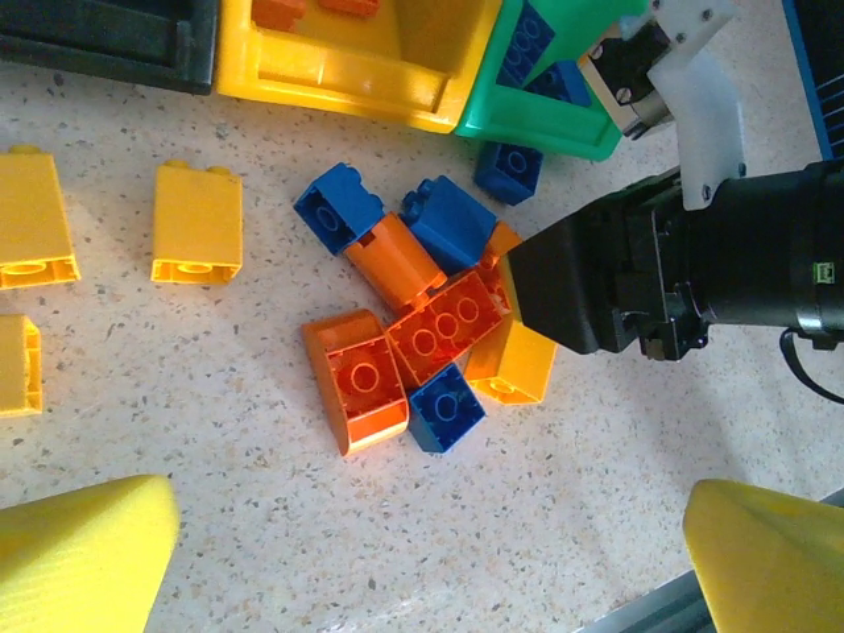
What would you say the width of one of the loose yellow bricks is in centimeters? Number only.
3.3
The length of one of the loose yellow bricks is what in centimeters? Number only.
4.9
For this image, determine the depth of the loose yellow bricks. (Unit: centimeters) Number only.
19.6
